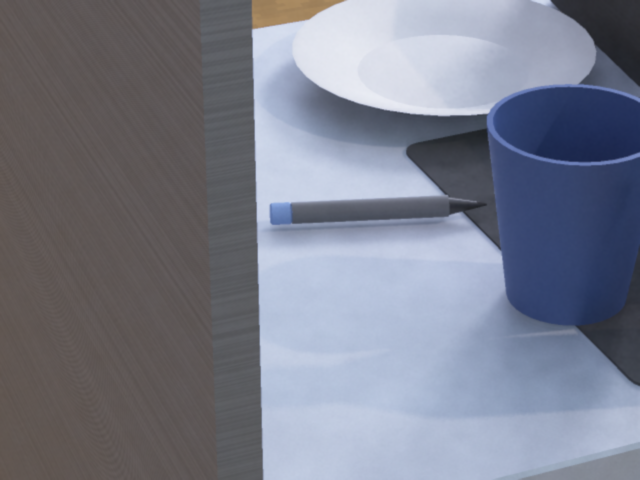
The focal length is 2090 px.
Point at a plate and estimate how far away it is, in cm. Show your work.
Position in the image: (441, 52)
Edge pixels: (294, 58), (594, 58)
Apparent size = 594 - 294 = 300 px
Real size ≈ 18.2 cm
Depth = focal length * real size / apparent size = 2090 * 18.2 / 300 = 126.8 cm
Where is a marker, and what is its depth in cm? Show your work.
Position in the image: (368, 209)
Edge pixels: (270, 214), (486, 204)
Apparent size = sqrt((486 - 270)^2 + (214 - 204)^2) = 216 px
Real size ≈ 11.8 cm
Depth = focal length * real size / apparent size = 2090 * 11.8 / 216 = 114.2 cm
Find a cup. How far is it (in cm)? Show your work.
Position in the image: (565, 204)
Edge pixels: (563, 84), (563, 324)
Apparent size = 324 - 84 = 240 px
Real size ≈ 12.2 cm
Depth = focal length * real size / apparent size = 2090 * 12.2 / 240 = 106.2 cm
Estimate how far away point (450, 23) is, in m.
1.34
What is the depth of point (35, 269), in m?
1.14
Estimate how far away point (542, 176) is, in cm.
99.2
